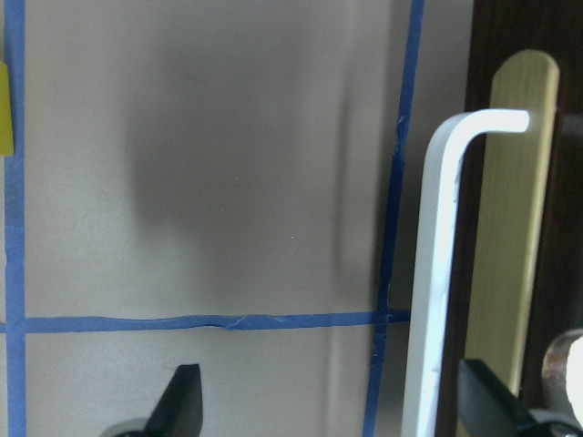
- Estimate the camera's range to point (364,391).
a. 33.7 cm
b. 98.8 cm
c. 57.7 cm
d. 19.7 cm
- a
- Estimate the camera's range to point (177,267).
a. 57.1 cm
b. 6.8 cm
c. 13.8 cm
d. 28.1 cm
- d
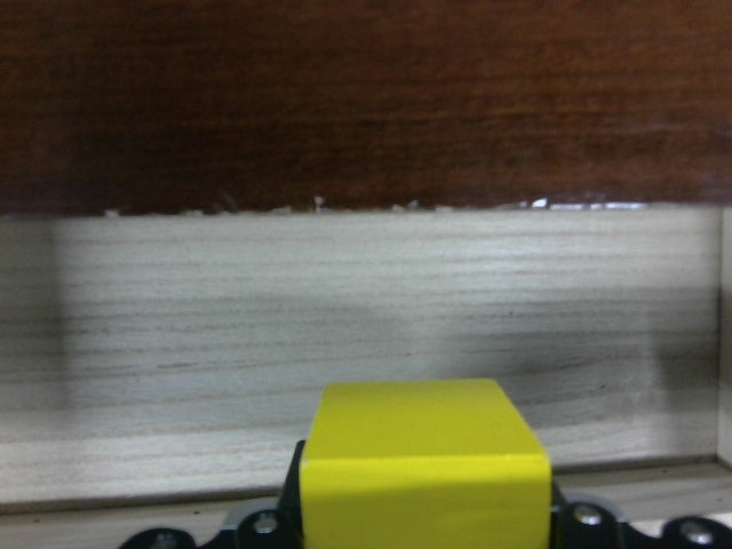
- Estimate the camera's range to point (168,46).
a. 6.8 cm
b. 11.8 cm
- b
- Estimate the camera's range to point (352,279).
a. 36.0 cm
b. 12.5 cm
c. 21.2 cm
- c
